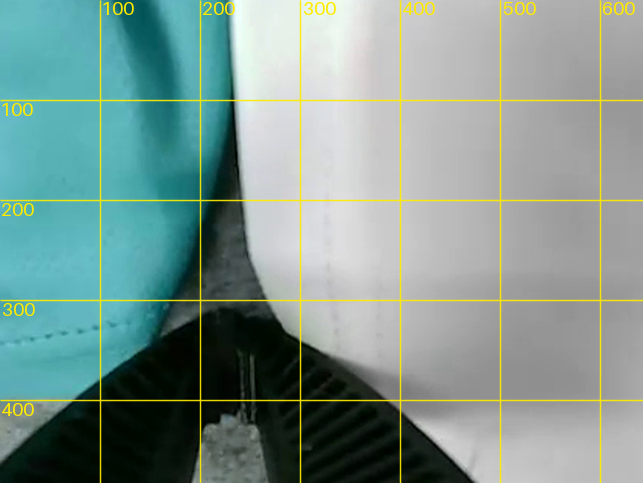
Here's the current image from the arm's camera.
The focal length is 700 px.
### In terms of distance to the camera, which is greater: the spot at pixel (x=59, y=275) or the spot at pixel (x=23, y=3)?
The spot at pixel (x=59, y=275)

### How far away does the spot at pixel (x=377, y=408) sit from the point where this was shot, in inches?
Approximately 4.0in

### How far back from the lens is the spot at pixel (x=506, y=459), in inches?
Approximately 5.3in

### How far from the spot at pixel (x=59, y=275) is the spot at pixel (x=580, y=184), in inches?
Approximately 3.3in

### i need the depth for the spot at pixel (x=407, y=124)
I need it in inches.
Approximately 4.1in

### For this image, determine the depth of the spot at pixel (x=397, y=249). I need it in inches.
Approximately 4.5in

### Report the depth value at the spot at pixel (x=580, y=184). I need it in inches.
Approximately 4.5in

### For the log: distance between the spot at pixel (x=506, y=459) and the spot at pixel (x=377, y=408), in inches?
Approximately 1.8in

